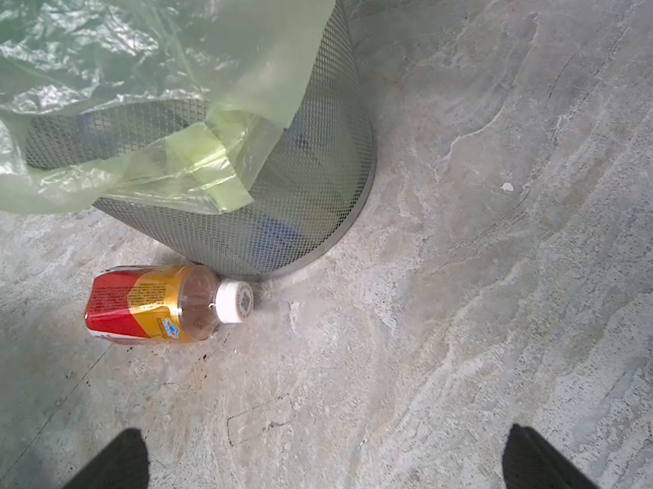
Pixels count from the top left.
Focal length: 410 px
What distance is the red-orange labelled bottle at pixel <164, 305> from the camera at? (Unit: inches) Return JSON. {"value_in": 12.2}
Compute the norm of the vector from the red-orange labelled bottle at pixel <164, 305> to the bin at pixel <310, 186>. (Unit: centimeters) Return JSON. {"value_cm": 13.9}
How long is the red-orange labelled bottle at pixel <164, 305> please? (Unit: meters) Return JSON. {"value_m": 0.135}
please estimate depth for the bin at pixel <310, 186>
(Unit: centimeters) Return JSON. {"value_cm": 28.6}
